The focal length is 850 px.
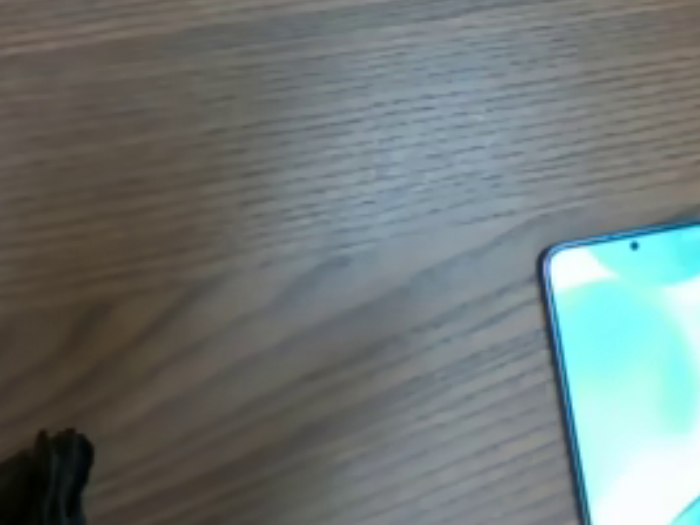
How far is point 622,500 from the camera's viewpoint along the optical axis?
1.032 ft

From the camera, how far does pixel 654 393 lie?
31.4cm

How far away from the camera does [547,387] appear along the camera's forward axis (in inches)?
12.59

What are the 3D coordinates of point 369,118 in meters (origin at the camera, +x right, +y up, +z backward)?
(0.008, 0.053, -0.313)

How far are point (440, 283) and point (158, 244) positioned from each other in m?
0.100

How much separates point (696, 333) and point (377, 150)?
140mm

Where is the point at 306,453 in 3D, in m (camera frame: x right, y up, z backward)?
(-0.014, -0.067, -0.315)

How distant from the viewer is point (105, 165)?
30.9cm

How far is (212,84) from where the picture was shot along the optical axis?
31.0 cm

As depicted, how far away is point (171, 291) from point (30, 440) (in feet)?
0.216

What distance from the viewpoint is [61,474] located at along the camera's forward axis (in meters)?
0.098

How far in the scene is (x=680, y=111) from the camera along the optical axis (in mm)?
320

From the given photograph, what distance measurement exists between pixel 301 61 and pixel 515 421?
15.5 centimetres

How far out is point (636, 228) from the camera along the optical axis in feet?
1.050

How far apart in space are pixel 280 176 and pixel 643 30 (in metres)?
0.153

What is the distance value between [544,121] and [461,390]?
0.349 ft

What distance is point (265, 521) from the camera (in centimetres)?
31.5

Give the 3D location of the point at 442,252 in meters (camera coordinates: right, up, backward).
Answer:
(0.035, 0.004, -0.316)
